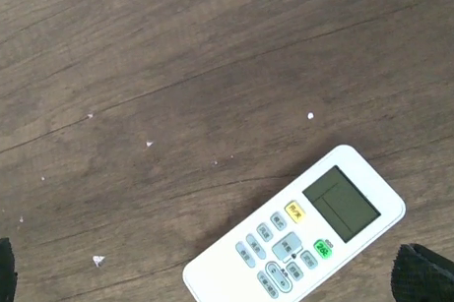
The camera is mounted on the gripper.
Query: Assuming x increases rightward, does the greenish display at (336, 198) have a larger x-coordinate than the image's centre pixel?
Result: yes
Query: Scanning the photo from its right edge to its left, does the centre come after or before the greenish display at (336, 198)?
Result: after
